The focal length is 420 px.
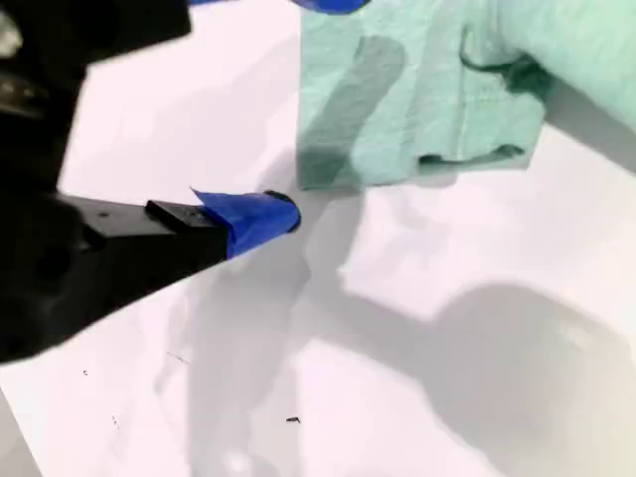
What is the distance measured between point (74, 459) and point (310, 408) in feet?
0.441

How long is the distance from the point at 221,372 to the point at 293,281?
4.7cm

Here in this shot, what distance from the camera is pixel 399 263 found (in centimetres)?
11.7

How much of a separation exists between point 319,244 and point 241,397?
0.064 metres

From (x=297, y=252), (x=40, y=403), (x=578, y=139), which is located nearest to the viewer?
(x=578, y=139)

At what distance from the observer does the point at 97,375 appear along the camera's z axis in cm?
18.9

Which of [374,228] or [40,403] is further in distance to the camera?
[40,403]

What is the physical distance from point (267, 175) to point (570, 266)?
9.6cm

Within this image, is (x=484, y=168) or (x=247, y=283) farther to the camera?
(x=247, y=283)

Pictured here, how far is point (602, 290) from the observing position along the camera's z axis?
0.296ft

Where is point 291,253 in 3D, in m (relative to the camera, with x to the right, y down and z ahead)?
(-0.016, 0.009, 0.139)

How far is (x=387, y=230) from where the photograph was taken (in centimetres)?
12.1

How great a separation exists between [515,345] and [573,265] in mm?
24

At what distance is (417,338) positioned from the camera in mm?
113

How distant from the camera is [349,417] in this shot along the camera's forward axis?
0.124 meters

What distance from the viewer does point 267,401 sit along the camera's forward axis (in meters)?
0.140

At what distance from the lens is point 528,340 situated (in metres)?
0.097

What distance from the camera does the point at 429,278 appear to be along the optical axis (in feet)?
0.367

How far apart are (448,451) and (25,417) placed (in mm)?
213

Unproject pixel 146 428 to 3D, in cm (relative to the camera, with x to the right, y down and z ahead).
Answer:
(-7.5, 8.5, 16.9)

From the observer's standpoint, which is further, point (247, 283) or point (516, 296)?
point (247, 283)

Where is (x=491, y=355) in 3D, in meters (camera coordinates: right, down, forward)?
(0.036, 0.032, 0.102)

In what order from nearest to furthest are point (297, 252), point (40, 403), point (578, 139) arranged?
point (578, 139)
point (297, 252)
point (40, 403)
